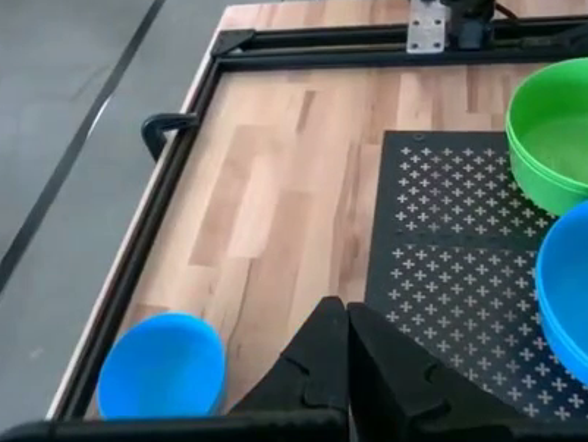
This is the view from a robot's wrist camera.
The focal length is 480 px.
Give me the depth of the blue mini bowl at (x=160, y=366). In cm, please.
Maybe 46.9 centimeters.
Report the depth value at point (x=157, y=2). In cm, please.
It's 267.3 centimeters away.
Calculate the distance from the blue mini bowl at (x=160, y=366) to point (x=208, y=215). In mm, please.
I'd say 190 millimeters.
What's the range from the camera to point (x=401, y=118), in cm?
Around 61.4 centimeters.
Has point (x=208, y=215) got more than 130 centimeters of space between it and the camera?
No.
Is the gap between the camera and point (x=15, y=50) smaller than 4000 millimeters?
Yes.
